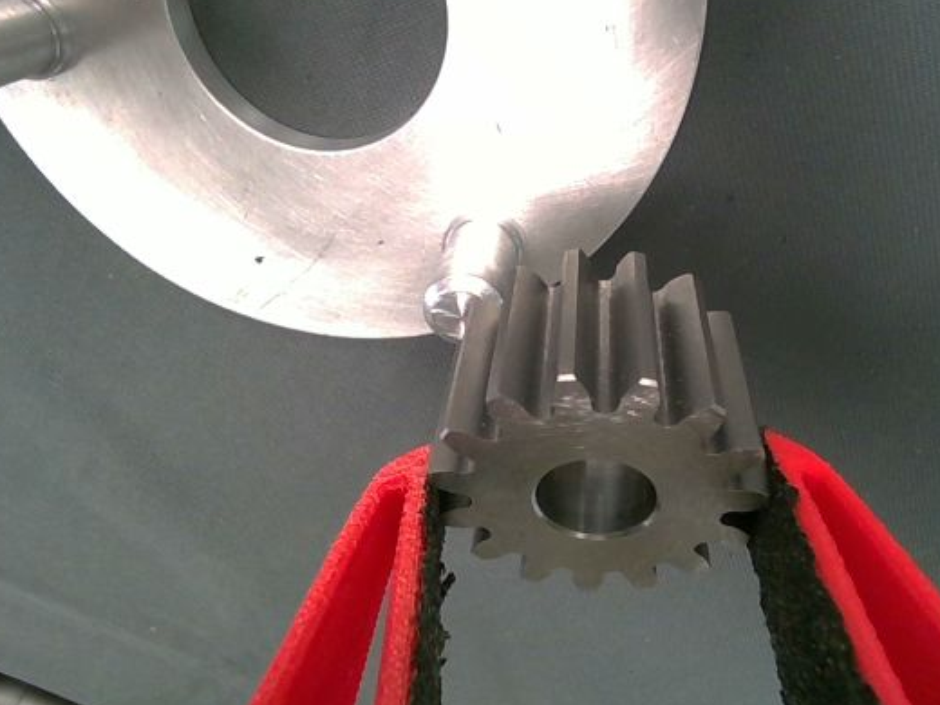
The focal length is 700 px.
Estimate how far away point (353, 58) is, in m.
0.134
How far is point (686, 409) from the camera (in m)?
0.077
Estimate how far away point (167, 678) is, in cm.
25.1
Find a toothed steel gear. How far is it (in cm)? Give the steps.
Pixel: (595, 452)
Opposite edges: (443, 419), (752, 419)
Size in pixels = 752 − 443 = 309 px
Physical size ≈ 3.6 cm
Depth = focal length × physical size / size in pixels = 700 × 3.6 / 309 = 8.2 cm
